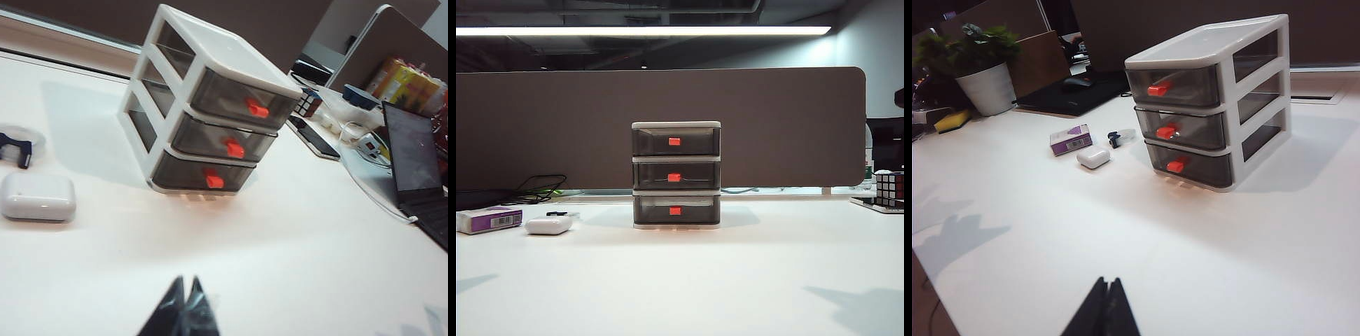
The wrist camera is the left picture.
gripper advance to level with the white earphone case near (37, 196) - 6.4 in.
the small black clip near (6, 146) depth estimate - 12.6 in.
TCP advance needed to reach the drawer near (208, 109) - 10.1 in.
the small black clip near (6, 146) left-right offset relative to the gripper - Left: 7.5 in.
